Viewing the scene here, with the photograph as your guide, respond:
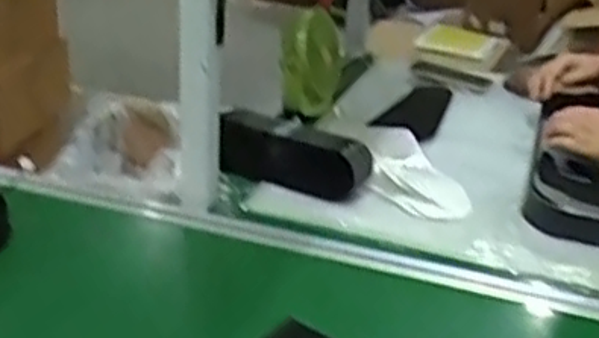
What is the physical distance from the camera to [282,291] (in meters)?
1.092

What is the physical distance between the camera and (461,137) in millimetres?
1424

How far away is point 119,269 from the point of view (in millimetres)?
1053

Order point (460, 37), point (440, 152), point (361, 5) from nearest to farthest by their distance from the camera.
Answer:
point (440, 152) → point (361, 5) → point (460, 37)

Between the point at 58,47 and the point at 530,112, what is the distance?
1488 mm

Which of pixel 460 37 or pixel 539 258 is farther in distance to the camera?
pixel 460 37

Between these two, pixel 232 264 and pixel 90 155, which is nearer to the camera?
pixel 232 264

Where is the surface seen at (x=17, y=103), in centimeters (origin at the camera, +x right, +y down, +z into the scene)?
(-78.4, -18.1, 241.2)

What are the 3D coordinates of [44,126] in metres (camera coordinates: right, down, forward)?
(-0.736, -0.123, 2.510)

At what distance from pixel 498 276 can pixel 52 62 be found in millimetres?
1746

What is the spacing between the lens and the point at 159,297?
1064 mm

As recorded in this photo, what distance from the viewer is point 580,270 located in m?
1.067

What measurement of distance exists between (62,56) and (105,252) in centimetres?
156.6

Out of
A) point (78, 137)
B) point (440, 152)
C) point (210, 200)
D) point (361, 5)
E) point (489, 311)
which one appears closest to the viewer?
point (489, 311)

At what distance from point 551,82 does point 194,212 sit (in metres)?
0.643

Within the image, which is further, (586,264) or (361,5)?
(361,5)

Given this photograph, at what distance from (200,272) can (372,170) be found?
292 mm

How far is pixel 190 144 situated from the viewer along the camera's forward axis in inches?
45.04

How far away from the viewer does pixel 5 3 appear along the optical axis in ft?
7.463

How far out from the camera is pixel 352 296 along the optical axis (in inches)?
43.04

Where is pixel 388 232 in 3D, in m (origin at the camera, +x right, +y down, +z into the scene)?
(0.119, 0.085, 1.164)

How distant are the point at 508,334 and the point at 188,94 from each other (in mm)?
497

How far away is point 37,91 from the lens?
8.077 ft
